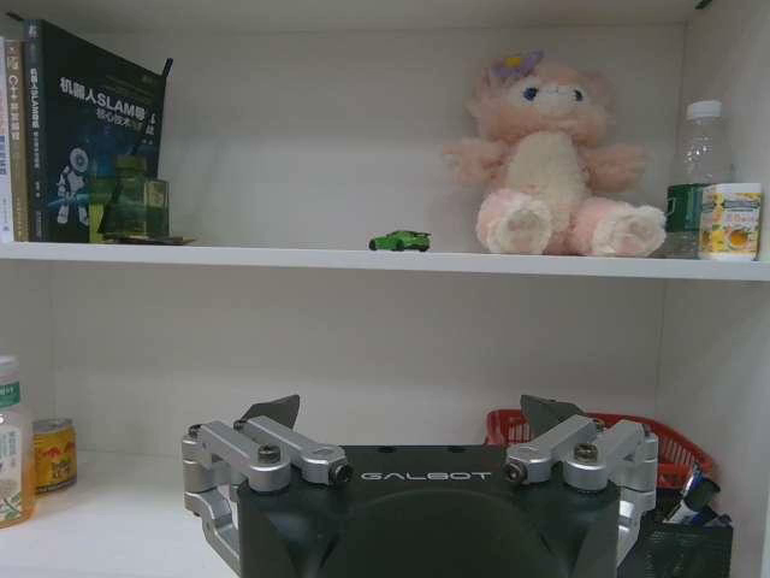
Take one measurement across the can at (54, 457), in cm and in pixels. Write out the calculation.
Physical size ≈ 9.8 cm
Edges: (54, 418), (54, 490)
Size in the image = 490 - 418 = 72 px
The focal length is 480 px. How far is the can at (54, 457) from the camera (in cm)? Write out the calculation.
Distance from the camera = focal length * physical size / size in the image = 480 * 9.8 / 72 = 65.3 cm
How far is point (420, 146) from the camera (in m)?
0.695
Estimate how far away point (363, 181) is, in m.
0.708
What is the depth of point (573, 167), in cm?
57.1
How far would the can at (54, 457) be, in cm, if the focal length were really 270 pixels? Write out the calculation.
Distance from the camera = focal length * physical size / size in the image = 270 * 9.8 / 72 = 36.8 cm
